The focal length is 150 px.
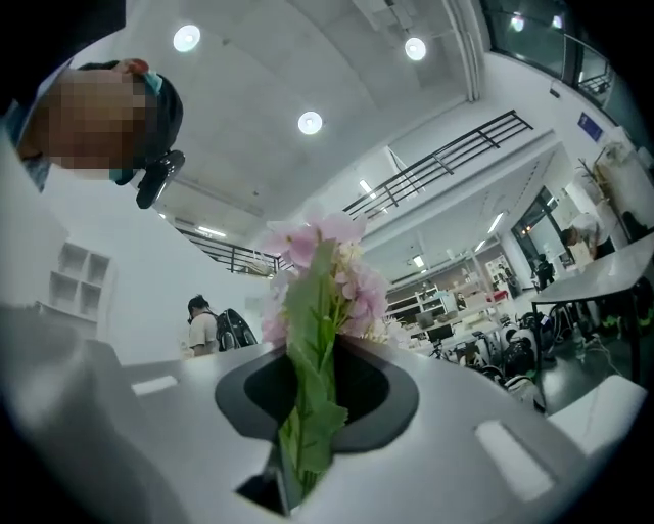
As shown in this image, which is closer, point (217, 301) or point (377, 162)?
point (217, 301)

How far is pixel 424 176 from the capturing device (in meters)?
2.53

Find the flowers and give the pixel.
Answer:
(317,275)

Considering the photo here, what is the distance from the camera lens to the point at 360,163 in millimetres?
3677

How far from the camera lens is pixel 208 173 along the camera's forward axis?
408.5 centimetres

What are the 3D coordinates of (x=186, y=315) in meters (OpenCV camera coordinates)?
(-1.562, 0.641, 1.345)

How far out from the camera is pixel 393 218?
2.54m

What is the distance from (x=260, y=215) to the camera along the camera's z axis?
6124 millimetres

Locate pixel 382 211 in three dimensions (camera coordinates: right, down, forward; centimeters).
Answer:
(122.5, -101.0, 308.9)

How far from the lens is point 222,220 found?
589.1cm

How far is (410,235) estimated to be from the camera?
2742mm

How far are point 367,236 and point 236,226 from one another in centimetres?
602.7

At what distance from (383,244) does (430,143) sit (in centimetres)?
260.9

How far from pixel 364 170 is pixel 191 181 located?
6.00 meters

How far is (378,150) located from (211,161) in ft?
16.43

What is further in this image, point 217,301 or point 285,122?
point 285,122

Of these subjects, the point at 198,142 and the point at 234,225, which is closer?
the point at 198,142

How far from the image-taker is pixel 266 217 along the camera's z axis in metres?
5.84
